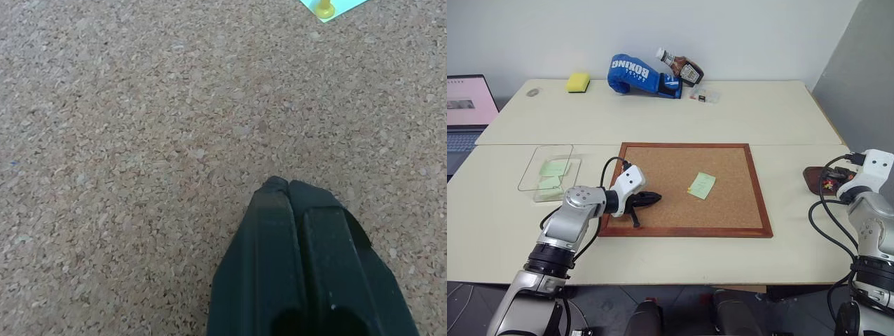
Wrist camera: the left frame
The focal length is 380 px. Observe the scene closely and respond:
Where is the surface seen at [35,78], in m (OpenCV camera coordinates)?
(-0.066, -0.032, 0.138)

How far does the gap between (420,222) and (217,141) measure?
64 millimetres

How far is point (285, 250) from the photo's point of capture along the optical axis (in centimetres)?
6.4

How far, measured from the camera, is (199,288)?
9.9cm

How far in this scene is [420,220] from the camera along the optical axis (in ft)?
0.332

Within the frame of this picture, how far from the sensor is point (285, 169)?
0.112 meters

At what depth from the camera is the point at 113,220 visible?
11.0 cm

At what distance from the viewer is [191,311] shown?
3.81 inches

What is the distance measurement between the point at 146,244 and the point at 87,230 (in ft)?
0.059

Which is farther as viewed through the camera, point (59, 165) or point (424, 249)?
point (59, 165)

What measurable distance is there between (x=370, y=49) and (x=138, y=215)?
9.8cm

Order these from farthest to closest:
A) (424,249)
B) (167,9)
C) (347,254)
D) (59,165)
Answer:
1. (167,9)
2. (59,165)
3. (424,249)
4. (347,254)

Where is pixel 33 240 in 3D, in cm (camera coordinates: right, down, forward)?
(-5.3, 2.0, 11.0)

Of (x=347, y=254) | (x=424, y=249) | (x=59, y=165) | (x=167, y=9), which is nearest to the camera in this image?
(x=347, y=254)

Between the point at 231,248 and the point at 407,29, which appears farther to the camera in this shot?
the point at 407,29

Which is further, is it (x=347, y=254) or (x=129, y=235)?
(x=129, y=235)

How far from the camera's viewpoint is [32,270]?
0.348 feet

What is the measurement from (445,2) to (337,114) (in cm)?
7.2

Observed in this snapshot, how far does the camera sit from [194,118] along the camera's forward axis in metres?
0.124

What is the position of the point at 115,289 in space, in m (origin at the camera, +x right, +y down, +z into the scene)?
(-0.028, 0.032, 0.101)

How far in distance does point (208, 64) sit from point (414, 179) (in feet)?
0.257

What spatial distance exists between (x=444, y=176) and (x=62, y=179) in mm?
115

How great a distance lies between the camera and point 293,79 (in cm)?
12.7
